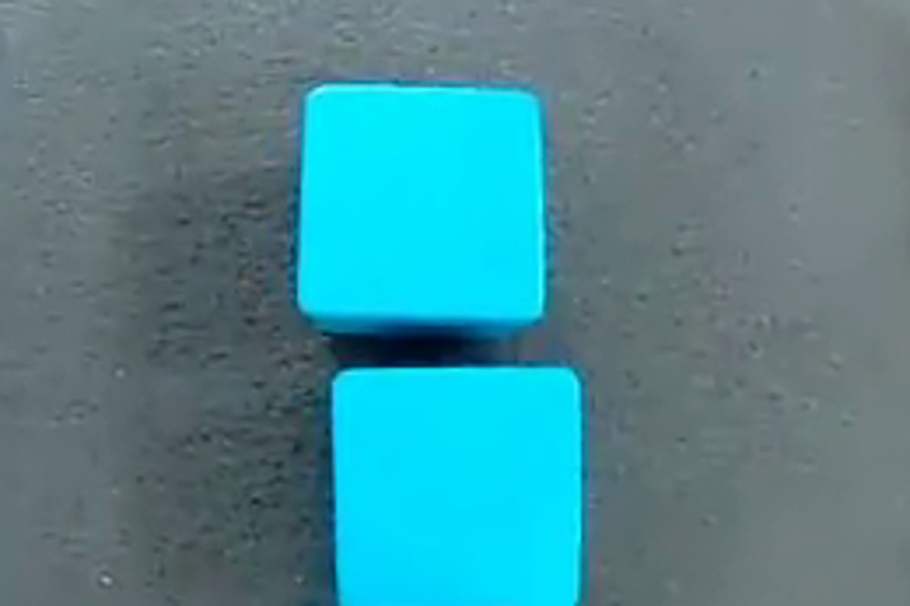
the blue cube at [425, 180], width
Best guess: 29 millimeters.
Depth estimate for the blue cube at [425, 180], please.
Approximately 87 millimeters.
